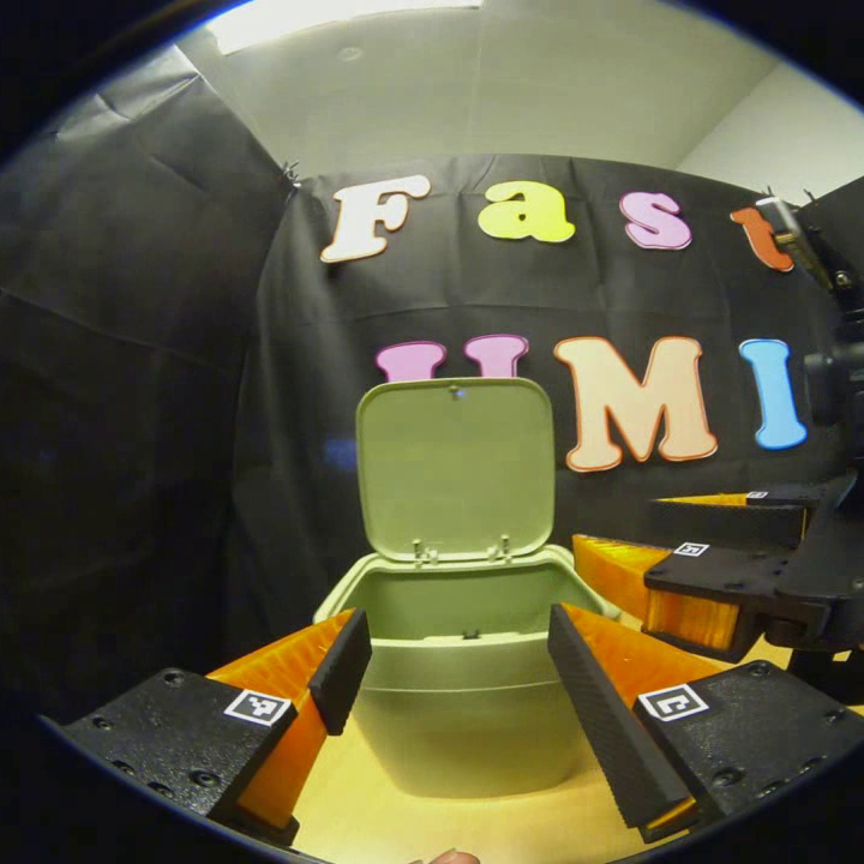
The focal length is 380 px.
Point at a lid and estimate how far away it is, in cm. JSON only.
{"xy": [454, 433], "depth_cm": 35.6}
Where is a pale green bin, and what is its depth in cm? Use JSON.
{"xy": [454, 499], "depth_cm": 36.6}
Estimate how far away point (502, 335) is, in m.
0.73
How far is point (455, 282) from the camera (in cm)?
74.7
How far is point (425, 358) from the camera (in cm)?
74.8
